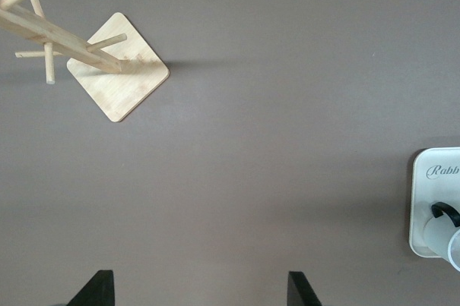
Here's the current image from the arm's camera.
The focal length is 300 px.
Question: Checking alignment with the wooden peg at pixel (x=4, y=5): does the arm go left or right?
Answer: Left, judging by the image.

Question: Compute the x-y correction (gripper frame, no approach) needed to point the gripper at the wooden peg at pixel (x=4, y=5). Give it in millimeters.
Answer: Shift 209 millimeters left and 224 millimeters up.

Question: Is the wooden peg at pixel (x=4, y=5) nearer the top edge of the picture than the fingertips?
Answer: Yes.

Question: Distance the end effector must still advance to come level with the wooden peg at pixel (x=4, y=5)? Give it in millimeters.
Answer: That'd be 155 millimeters.

